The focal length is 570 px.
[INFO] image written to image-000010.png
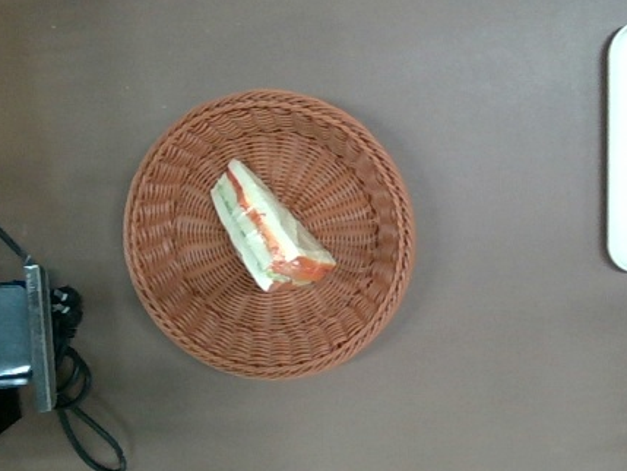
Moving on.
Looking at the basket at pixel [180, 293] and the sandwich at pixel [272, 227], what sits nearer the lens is the sandwich.
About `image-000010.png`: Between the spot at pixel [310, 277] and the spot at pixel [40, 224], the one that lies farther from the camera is the spot at pixel [40, 224].
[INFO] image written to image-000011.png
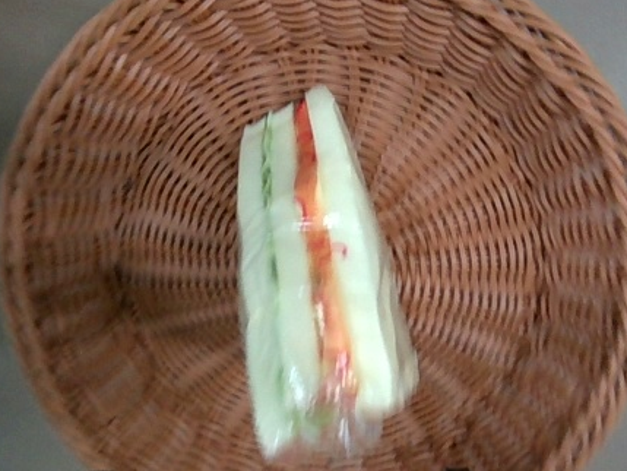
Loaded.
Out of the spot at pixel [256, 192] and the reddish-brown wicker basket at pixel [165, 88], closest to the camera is the spot at pixel [256, 192].
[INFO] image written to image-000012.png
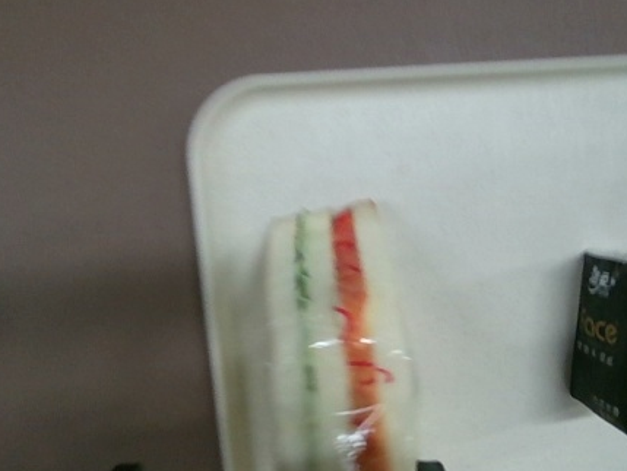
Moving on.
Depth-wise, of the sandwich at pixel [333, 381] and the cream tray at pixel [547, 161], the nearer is the sandwich.
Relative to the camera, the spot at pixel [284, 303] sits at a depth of 21 cm.
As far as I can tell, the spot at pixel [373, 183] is 27 cm from the camera.
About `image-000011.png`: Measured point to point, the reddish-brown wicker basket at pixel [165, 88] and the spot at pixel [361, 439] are 19 cm apart.
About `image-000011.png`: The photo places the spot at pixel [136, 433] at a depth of 29 cm.
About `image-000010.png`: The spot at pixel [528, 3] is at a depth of 58 cm.
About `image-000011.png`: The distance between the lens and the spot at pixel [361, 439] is 18 cm.
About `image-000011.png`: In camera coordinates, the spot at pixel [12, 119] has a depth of 31 cm.
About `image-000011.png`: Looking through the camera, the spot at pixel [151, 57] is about 27 cm away.
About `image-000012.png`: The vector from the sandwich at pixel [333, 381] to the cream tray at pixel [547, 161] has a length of 16 cm.
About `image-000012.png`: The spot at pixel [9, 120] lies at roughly 26 cm from the camera.
